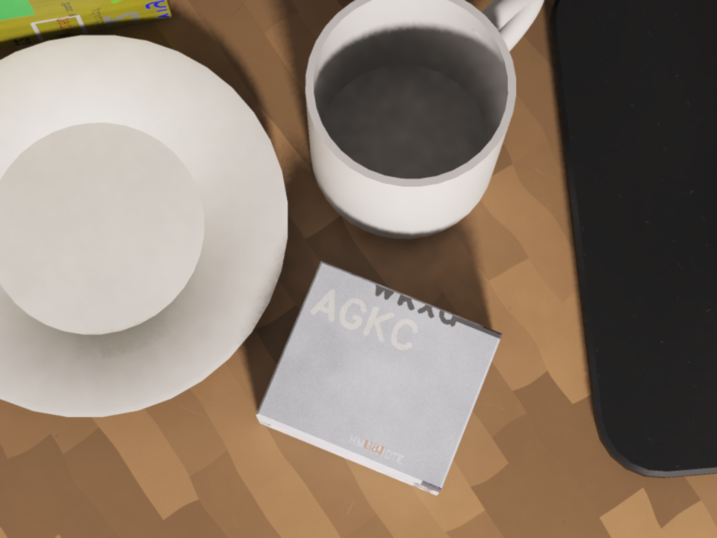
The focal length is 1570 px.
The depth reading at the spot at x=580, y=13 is 669 mm.
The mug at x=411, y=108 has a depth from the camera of 666 mm.
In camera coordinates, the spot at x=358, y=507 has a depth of 635 mm.
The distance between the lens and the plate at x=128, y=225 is 655 mm.
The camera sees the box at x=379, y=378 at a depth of 616 mm.
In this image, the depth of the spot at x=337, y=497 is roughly 636 mm.
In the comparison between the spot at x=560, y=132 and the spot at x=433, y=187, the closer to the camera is the spot at x=433, y=187.
